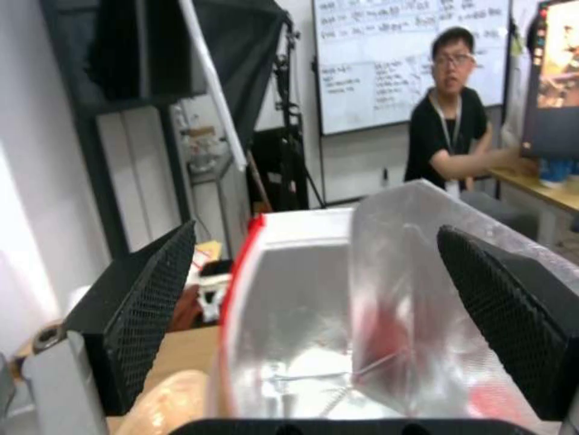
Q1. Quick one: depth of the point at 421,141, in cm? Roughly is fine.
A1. 161 cm

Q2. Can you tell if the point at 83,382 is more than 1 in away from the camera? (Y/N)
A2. Y

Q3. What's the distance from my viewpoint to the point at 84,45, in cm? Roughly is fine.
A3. 69 cm

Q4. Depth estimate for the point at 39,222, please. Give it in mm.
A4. 672 mm

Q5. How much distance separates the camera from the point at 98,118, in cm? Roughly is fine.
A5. 77 cm

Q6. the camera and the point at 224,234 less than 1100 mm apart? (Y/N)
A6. N

